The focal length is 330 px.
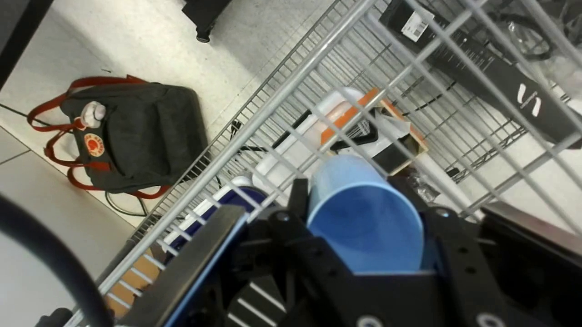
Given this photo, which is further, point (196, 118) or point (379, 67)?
point (196, 118)

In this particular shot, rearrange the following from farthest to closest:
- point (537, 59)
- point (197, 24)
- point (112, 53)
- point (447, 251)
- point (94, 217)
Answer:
1. point (94, 217)
2. point (112, 53)
3. point (197, 24)
4. point (537, 59)
5. point (447, 251)

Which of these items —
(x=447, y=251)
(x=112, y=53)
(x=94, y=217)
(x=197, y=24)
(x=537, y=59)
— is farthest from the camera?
(x=94, y=217)

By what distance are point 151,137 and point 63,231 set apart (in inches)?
17.60

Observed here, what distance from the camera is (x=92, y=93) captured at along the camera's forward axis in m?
0.84

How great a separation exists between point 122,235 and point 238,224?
3.842 ft

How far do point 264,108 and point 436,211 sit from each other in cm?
11.7

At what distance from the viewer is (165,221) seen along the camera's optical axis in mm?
245

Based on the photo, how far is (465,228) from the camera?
124 mm

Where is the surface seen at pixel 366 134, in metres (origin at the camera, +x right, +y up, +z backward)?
(0.131, 0.052, -0.576)

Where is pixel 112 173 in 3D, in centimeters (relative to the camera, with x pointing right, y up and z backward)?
(-48.7, -2.6, -91.0)

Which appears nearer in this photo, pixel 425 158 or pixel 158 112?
pixel 425 158

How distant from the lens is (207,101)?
90.6cm

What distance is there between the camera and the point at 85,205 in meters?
1.10

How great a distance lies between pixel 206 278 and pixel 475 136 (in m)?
0.92

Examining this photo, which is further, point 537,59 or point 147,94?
point 147,94

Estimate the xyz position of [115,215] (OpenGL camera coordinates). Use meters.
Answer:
(-0.607, -0.177, -1.156)

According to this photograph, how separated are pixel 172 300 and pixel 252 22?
824 millimetres

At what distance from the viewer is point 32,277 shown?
87.4 centimetres

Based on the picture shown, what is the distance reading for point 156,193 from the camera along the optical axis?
1.08 metres

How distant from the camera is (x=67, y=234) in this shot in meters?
1.00

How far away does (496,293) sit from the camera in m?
0.08

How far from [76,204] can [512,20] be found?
1249 millimetres
